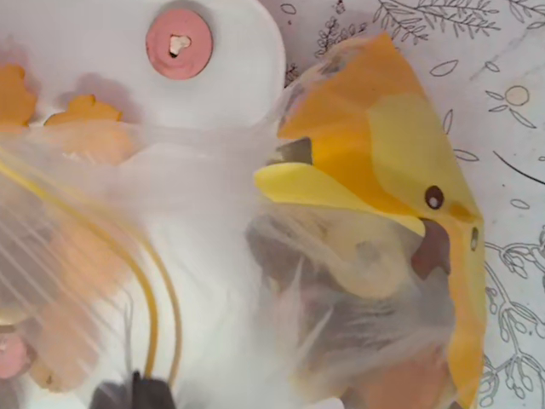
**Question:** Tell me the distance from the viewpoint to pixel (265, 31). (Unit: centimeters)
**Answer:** 26.2cm

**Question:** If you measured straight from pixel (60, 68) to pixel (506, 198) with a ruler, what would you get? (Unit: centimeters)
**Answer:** 20.5cm

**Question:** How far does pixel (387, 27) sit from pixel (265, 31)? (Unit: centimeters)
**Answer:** 5.2cm

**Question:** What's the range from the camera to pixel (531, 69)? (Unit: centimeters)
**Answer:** 26.9cm

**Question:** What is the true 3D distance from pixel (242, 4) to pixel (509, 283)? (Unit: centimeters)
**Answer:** 15.7cm

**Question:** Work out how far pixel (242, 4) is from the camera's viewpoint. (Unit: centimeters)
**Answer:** 25.8cm

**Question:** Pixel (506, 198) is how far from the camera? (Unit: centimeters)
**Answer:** 27.7cm

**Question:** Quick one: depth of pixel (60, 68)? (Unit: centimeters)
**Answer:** 26.3cm

